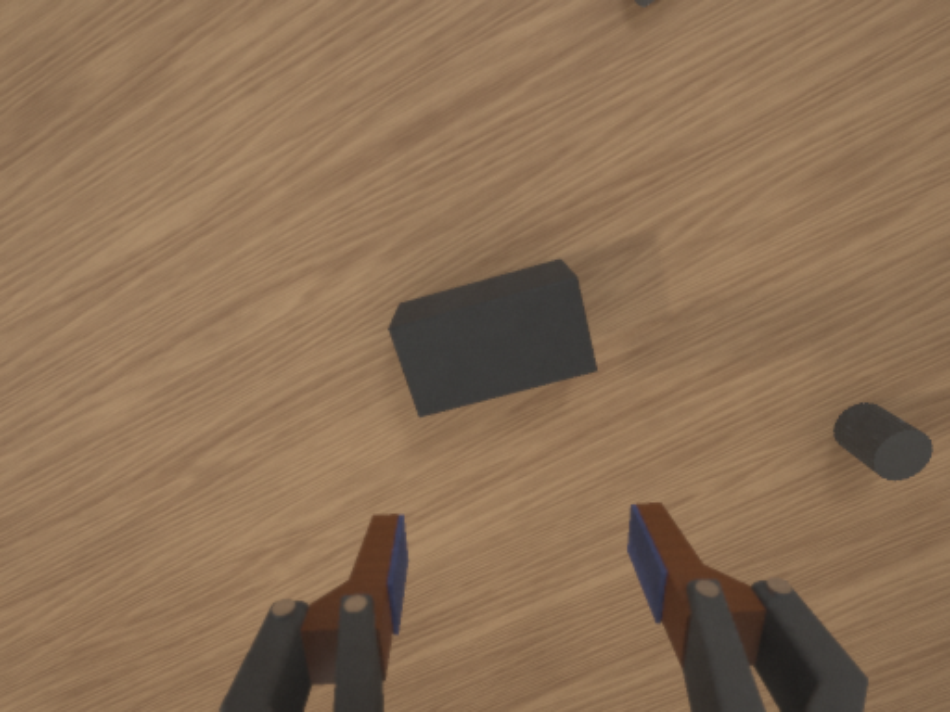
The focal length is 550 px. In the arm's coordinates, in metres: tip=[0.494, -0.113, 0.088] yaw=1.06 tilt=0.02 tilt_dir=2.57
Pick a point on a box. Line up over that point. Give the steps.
Box: at (492, 338)
Going straight down, the gripper lands at: (498, 397)
Error right in the image ≈ -0.003 m
Error up in the image ≈ 0.038 m
Image right, in the arm's axes = (cos(yaw), sin(yaw)) = (cos(1.06), sin(1.06)) = (0.489, 0.872)
Image up, in the arm's axes = (-sin(yaw), cos(yaw)) = (-0.872, 0.489)
Move = error right × image right + error up × image up = -0.003 × (0.489, 0.872) + 0.038 × (-0.872, 0.489) = (-0.035, 0.016) m
Goal = tip + move = (0.494, -0.113) + (-0.035, 0.016) = (0.459, -0.097) m
Length of the move = √((-0.035)² + 0.016²) = 0.038 m
Lined up before the move (within 0.02 m)? 0.038 ≥ 0.02, so no
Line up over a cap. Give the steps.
Cap: at (882, 442)
Going straight down, the gripper lands at: (498, 397)
Error right in the image ≈ 0.148 m
Error up in the image ≈ -0.015 m
Image right, in the arm's axes = (cos(yaw), sin(yaw)) = (cos(1.06), sin(1.06)) = (0.489, 0.872)
Image up, in the arm's axes = (-sin(yaw), cos(yaw)) = (-0.872, 0.489)
Move = error right × image right + error up × image up = 0.148 × (0.489, 0.872) + (-0.015) × (-0.872, 0.489) = (0.085, 0.122) m
Goal = tip + move = (0.494, -0.113) + (0.085, 0.122) = (0.579, 0.009) m
Length of the move = √(0.085² + 0.122²) = 0.149 m
Lined up before the move (within 0.02 m)? 0.149 ≥ 0.02, so no
